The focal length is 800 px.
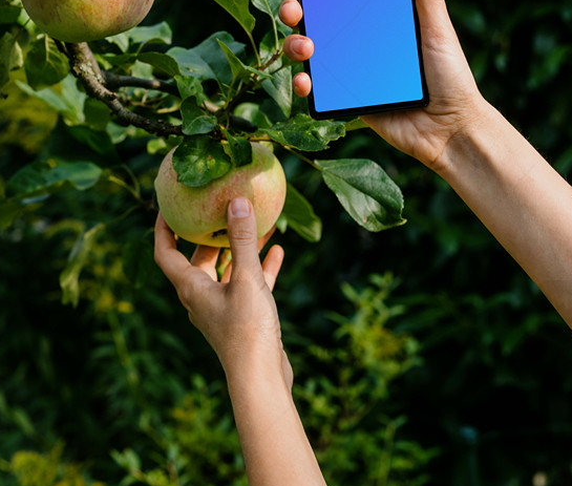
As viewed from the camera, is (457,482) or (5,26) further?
(457,482)

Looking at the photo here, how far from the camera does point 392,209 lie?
26.0 inches

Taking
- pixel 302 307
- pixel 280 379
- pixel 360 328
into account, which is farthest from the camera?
pixel 302 307

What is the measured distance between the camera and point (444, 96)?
2.45 feet

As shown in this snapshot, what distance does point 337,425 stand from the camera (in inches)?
63.7

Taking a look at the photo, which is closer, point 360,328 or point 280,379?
point 280,379

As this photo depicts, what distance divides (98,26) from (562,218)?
43 cm

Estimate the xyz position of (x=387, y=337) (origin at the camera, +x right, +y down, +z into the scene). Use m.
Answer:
(0.18, 0.17, 1.43)

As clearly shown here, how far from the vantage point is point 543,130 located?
4.63 ft

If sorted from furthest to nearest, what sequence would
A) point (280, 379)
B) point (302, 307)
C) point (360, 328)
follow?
1. point (302, 307)
2. point (360, 328)
3. point (280, 379)

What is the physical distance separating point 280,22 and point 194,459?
1.01 meters

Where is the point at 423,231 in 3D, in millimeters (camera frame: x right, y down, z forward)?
(259, -22, 1500)

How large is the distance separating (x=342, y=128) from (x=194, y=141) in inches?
4.5

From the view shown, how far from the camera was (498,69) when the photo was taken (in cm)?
144

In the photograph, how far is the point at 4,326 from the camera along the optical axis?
5.67 feet

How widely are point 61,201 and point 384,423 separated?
0.79m

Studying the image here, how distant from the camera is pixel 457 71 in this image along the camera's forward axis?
739mm

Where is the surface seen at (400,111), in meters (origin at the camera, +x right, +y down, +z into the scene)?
(0.11, -0.13, 0.77)

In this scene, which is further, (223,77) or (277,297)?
(277,297)

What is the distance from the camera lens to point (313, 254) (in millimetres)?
1596

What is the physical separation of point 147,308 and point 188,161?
1.12 m

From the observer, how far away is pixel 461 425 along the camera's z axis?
5.33 ft

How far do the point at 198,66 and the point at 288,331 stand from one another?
1.00 meters
